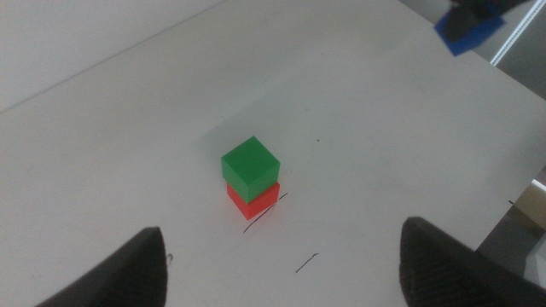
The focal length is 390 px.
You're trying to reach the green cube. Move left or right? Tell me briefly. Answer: Left for the green cube.
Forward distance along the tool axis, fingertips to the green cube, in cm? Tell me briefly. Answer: Estimated 29.1 centimeters.
